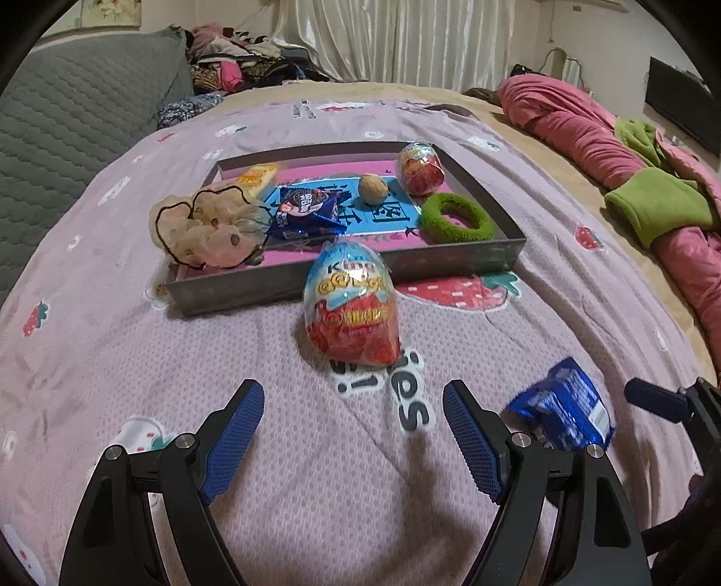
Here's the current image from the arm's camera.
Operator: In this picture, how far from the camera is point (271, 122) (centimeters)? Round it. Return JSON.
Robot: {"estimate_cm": 47}
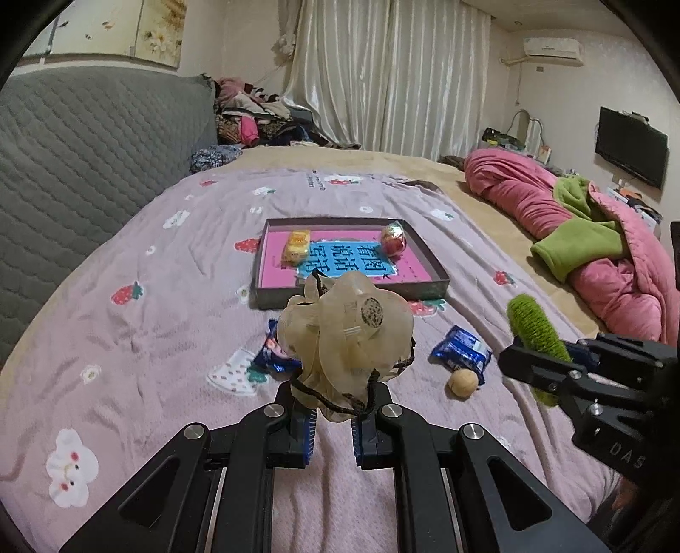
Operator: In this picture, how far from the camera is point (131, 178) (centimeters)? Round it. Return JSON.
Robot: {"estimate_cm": 61}
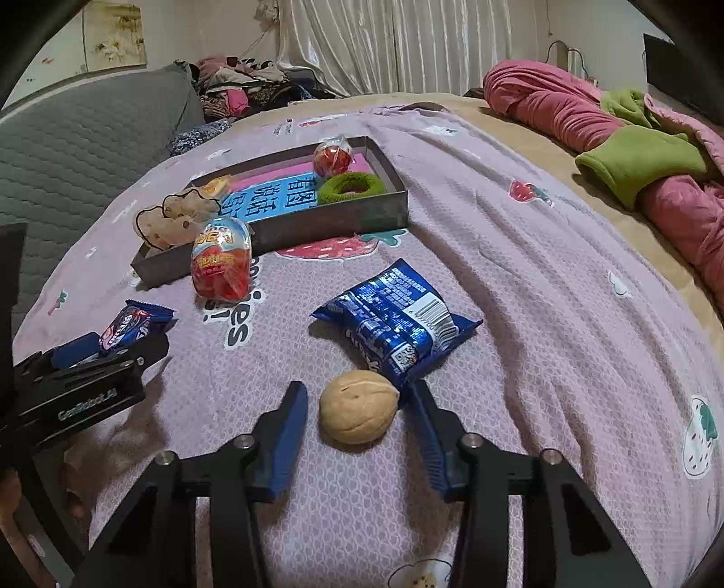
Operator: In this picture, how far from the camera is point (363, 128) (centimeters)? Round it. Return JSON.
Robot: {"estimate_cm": 47}
